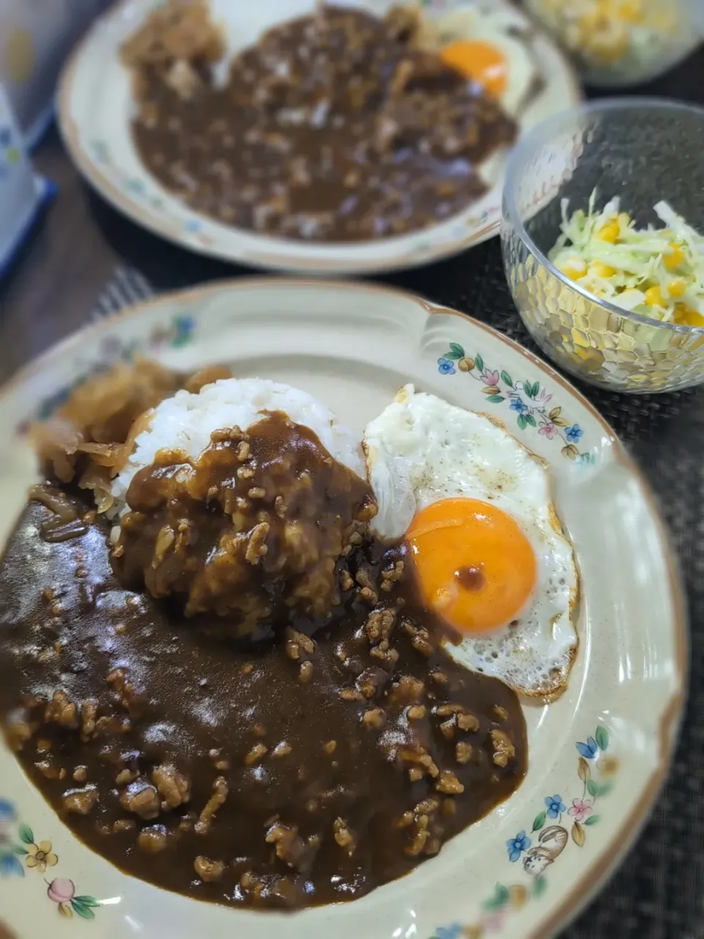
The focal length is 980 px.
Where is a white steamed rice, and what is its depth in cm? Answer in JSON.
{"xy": [227, 412], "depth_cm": 30.9}
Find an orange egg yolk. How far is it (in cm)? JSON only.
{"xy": [471, 563], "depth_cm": 31.1}
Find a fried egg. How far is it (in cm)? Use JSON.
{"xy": [479, 537], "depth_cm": 31.3}
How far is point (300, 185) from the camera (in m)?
0.422
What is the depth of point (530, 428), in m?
0.312
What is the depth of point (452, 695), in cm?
29.8
